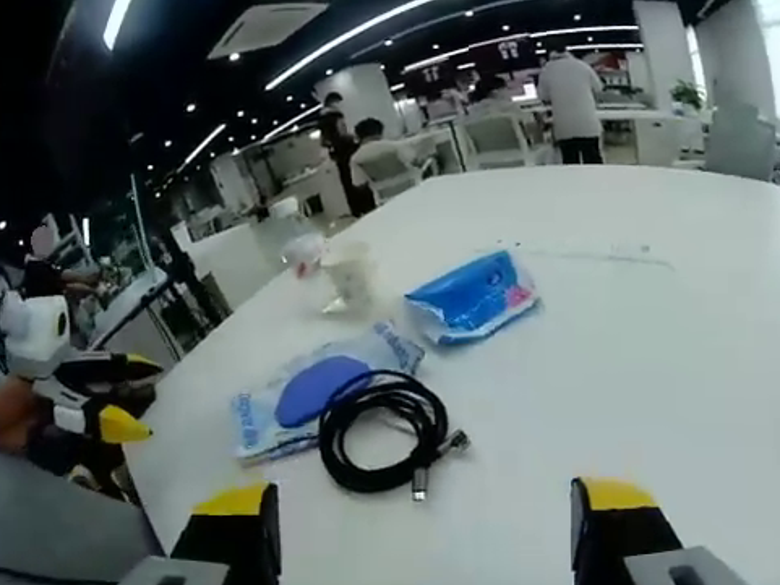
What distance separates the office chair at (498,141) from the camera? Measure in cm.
208.0
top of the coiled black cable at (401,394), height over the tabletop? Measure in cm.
1.9
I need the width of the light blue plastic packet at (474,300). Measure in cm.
7.9
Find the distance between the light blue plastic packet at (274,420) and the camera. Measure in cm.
32.4
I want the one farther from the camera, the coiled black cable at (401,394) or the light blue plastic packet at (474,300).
light blue plastic packet
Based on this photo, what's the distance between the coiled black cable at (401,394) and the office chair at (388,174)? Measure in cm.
273.7
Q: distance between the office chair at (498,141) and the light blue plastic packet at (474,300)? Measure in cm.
224.1
